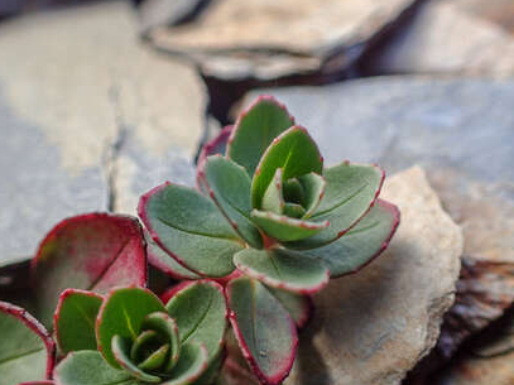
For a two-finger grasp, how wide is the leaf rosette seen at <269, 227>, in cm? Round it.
About 3 centimetres.
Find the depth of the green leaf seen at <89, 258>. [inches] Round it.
About 5 inches.
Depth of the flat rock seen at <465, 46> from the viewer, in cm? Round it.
About 21 centimetres.
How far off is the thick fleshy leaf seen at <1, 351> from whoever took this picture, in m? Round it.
About 0.12 metres.
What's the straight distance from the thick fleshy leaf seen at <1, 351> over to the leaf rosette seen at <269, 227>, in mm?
About 39 millimetres.
